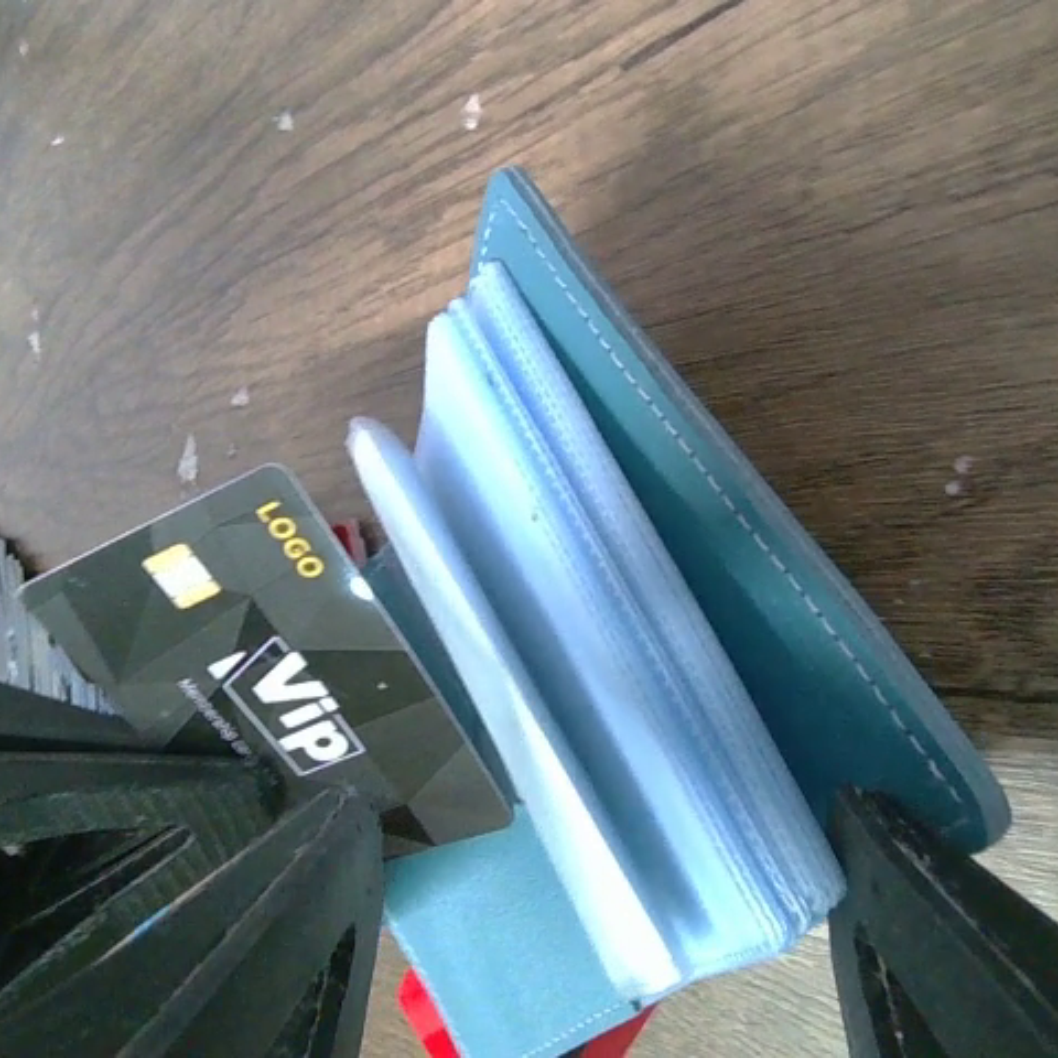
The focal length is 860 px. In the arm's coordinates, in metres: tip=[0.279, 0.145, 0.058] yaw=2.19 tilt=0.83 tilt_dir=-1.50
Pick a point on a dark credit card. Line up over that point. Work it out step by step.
Dark credit card: pixel (228, 627)
Spot straight below the gripper: (649, 819)
Error right in the image ≈ -0.086 m
Error up in the image ≈ 0.014 m
Image right, in the arm's axes = (cos(yaw), sin(yaw)) = (cos(2.19), sin(2.19)) = (-0.580, 0.814)
Image up, in the arm's axes = (-sin(yaw), cos(yaw)) = (-0.814, -0.580)
Move = error right × image right + error up × image up = -0.086 × (-0.580, 0.814) + 0.014 × (-0.814, -0.580) = (0.038, -0.078) m
New position = tip + move = (0.279, 0.145) + (0.038, -0.078) = (0.317, 0.067) m
Length of the move = √(0.038² + (-0.078)²) = 0.087 m
Lined up already (within 0.02 m)? 0.087 ≥ 0.02, so no
